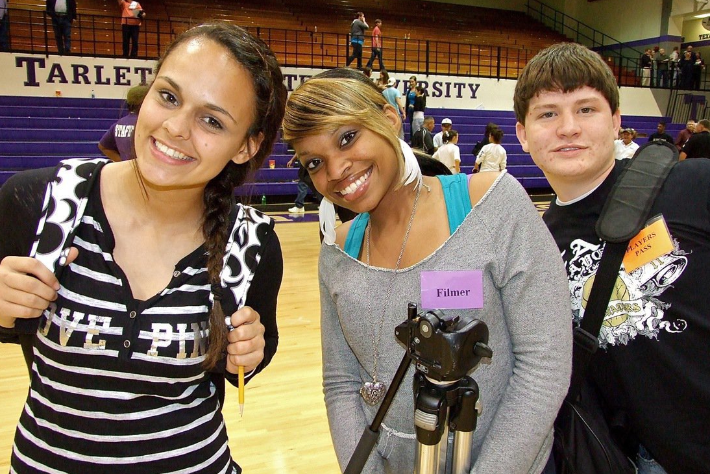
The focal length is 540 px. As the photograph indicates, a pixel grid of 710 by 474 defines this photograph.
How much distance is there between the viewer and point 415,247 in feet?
3.78

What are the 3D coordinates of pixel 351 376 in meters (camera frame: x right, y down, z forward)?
(-0.01, 0.32, 1.22)

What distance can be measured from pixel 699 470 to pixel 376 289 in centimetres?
79

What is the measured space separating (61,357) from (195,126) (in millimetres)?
521

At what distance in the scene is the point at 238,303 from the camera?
1.11 metres

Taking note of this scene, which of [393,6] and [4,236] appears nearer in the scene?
[4,236]

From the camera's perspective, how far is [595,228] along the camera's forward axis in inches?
50.2

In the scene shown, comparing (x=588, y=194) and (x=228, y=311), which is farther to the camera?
(x=588, y=194)

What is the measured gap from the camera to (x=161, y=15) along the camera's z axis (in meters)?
14.6

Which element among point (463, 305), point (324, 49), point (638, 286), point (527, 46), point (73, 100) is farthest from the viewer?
point (527, 46)

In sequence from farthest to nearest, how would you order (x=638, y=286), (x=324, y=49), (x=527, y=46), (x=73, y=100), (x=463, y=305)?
(x=527, y=46), (x=324, y=49), (x=73, y=100), (x=638, y=286), (x=463, y=305)

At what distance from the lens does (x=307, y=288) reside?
491 centimetres

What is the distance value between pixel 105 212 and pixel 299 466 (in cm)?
169

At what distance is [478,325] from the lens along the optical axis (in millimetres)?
881

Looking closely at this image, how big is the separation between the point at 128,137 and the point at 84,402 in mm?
2436

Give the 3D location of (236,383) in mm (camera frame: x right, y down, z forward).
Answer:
(-256, 317, 1168)

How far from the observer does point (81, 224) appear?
3.60 feet

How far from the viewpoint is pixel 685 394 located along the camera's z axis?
1.15 meters

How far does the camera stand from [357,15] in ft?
50.8

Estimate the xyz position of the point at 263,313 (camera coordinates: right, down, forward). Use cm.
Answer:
(-21, 17, 122)

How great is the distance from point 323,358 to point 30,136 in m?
10.5

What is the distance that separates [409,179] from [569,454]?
0.69 meters

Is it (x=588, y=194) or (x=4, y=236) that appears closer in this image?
(x=4, y=236)
